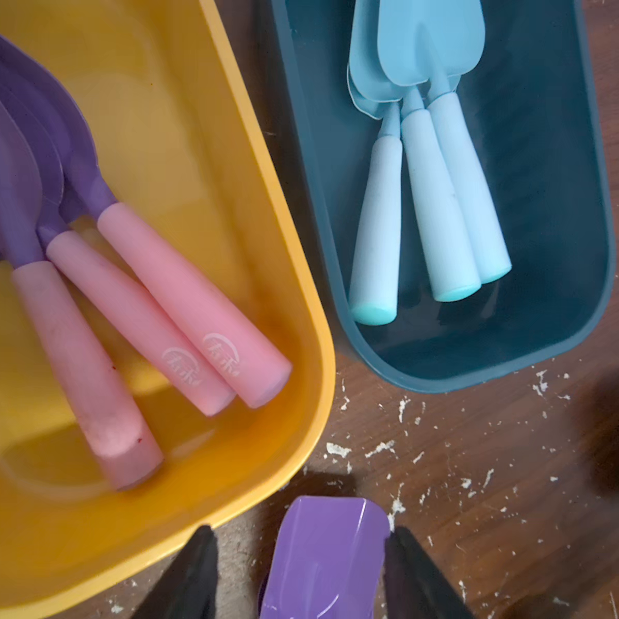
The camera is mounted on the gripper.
Tell me whether the yellow box at (x=312, y=322) is left or right of the teal box at (x=552, y=214) in the image.
A) right B) left
=> B) left
The yellow box at (x=312, y=322) stays put while the teal box at (x=552, y=214) is moved to it. Is that move closer to the camera or farther from the camera?
A) farther B) closer
=> B) closer
In this photo, which way must the teal box at (x=552, y=214) travel vertically to reach the yellow box at (x=312, y=322): up or down?
A) up B) down
=> B) down
